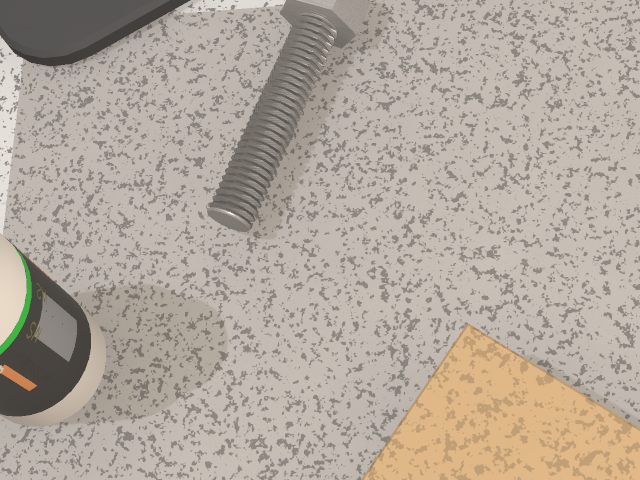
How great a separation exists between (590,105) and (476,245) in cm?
6.2

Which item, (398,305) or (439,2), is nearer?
(398,305)

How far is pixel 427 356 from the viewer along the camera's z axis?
365 mm

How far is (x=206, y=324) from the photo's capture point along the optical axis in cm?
38.0

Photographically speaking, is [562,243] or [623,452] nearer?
[623,452]

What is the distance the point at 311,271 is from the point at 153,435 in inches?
2.86

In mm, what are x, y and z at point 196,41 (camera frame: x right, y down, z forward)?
(-44, -71, 420)

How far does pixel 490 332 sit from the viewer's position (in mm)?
364

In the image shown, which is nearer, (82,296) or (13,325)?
(13,325)

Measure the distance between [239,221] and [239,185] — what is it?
0.039 ft

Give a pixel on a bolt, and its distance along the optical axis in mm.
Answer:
(282, 104), 384 mm

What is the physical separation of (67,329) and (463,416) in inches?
4.73

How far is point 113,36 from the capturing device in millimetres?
419

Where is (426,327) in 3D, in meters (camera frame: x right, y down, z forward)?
(0.034, 0.028, 0.368)

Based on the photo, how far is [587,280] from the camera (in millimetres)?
365

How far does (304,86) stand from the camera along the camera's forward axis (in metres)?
0.388

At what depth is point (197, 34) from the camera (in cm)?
42.1

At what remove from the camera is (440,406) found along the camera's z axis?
1.042 ft
